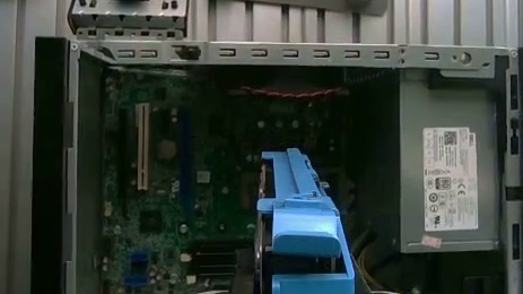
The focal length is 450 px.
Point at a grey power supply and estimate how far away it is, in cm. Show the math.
Position in the image: (451, 170)
Edges: (429, 252), (432, 89)
Apparent size = sqrt((432 - 429)^2 + (252 - 89)^2) = 163 px
Physical size: about 12.3 cm
Distance = focal length * physical size / apparent size = 450 * 12.3 / 163 = 34.0 cm
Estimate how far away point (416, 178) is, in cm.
33.5
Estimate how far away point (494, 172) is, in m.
0.341
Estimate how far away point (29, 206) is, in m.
0.459
